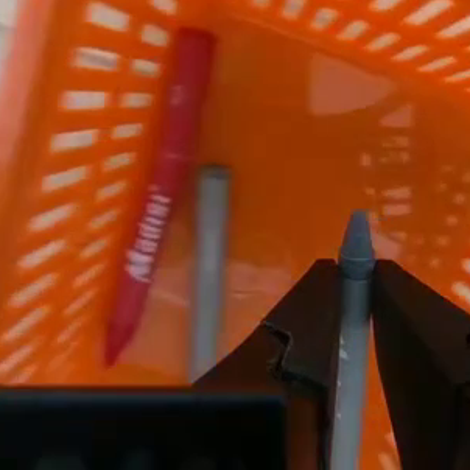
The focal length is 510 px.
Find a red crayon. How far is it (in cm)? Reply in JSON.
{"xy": [193, 41], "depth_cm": 11.9}
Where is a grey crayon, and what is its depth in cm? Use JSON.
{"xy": [355, 260], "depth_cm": 9.8}
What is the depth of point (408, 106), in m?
0.133
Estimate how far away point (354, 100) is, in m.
0.131
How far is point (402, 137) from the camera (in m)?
0.135
